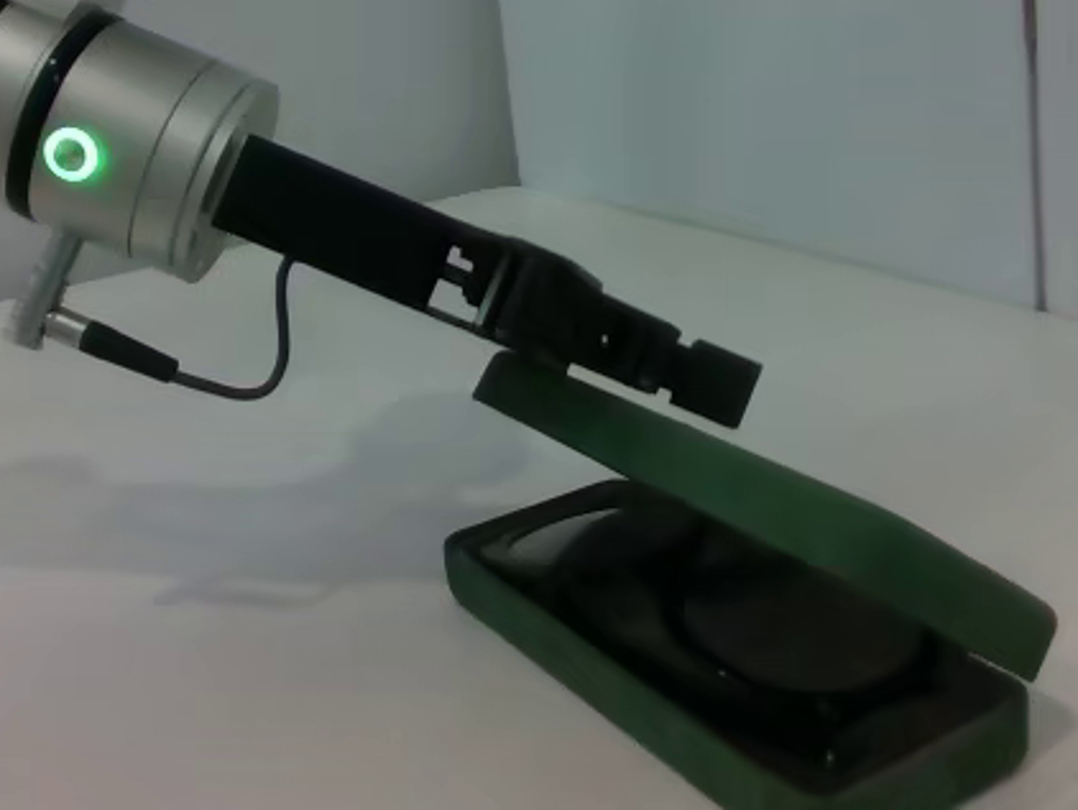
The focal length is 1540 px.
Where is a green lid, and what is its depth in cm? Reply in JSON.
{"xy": [795, 514], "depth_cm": 35.5}
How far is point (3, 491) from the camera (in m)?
0.558
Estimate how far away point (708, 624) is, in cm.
38.8
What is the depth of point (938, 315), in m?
0.665
